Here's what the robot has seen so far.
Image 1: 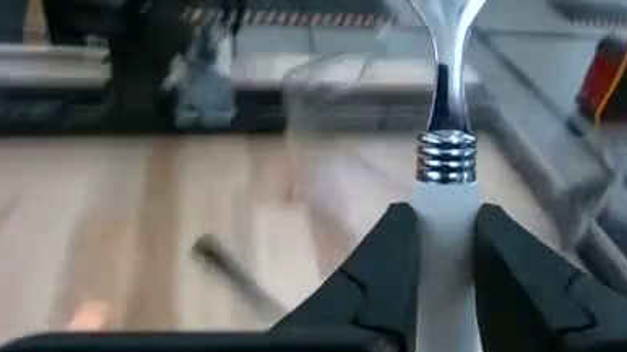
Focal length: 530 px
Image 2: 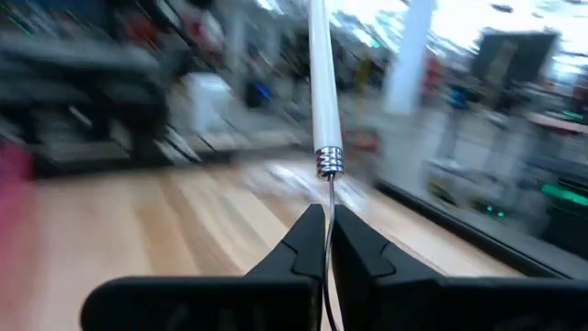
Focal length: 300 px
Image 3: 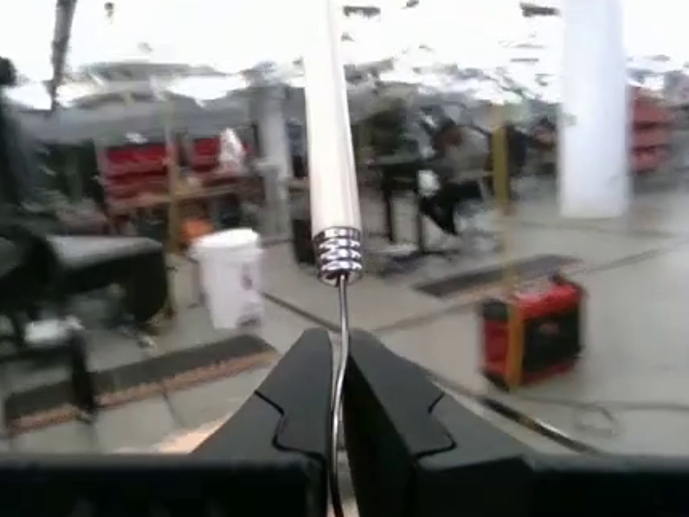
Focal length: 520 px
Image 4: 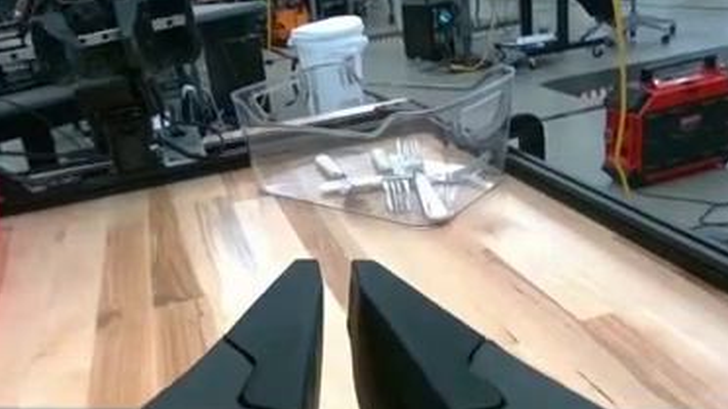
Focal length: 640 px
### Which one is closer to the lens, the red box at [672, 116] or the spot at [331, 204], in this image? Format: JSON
{"result": "spot at [331, 204]"}

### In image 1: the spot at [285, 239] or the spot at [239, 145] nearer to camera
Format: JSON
{"result": "spot at [285, 239]"}

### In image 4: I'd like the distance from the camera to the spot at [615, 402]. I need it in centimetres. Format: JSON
{"result_cm": 35.3}

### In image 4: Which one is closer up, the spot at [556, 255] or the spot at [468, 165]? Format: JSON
{"result": "spot at [556, 255]"}

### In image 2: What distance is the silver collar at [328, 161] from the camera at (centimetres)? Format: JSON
{"result_cm": 10.5}

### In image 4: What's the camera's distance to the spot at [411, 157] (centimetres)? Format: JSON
{"result_cm": 65.3}

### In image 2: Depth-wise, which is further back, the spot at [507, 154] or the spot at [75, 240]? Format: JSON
{"result": "spot at [507, 154]"}

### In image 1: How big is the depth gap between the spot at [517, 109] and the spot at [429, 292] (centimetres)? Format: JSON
{"result_cm": 228.1}

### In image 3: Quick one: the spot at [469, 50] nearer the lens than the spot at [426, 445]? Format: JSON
{"result": false}

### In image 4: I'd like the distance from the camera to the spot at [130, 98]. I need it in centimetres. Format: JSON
{"result_cm": 69.0}

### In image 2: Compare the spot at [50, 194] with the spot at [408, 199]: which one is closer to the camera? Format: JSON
{"result": "spot at [50, 194]"}

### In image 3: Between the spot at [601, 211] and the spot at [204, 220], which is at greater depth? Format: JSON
{"result": "spot at [601, 211]"}

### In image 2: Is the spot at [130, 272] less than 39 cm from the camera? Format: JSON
{"result": true}

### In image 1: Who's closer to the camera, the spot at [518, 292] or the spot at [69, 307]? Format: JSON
{"result": "spot at [518, 292]"}

